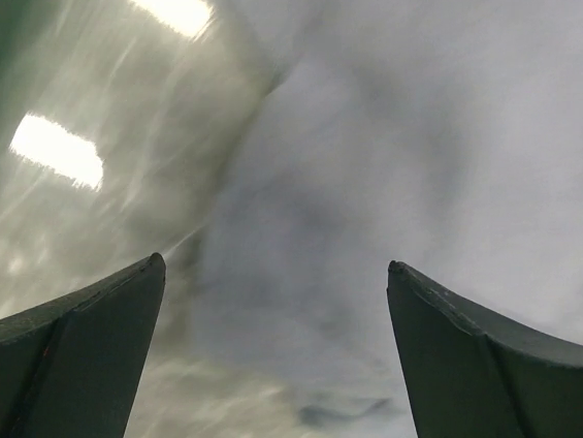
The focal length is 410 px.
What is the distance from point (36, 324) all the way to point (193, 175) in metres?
0.122

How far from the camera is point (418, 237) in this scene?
23.7 cm

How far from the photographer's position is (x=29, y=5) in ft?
0.513

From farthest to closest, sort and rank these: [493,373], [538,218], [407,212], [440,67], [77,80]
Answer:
[538,218], [407,212], [440,67], [77,80], [493,373]

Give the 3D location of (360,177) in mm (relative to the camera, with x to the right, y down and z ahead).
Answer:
(36, -22, 211)

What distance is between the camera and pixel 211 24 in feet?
0.579

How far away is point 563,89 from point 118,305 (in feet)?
0.842

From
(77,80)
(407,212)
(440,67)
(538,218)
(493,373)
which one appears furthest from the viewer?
(538,218)

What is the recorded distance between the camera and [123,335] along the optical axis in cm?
11.4

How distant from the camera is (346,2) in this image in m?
0.177

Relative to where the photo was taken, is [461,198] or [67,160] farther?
[461,198]

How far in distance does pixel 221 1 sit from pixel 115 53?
51 mm

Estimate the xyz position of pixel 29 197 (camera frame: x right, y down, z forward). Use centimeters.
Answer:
(-11.8, -1.0, 18.0)

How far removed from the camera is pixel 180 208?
201 mm

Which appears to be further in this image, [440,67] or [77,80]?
[440,67]

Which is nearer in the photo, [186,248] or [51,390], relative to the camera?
[51,390]

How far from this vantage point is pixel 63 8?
16.0 cm

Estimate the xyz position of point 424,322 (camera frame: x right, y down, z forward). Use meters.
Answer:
(0.036, 0.028, 0.108)

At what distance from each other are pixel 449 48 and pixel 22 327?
0.203 meters

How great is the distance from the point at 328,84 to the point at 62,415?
0.163 meters

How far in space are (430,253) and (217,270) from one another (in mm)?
128

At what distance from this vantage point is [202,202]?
0.203 m

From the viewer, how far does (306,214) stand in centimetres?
21.8
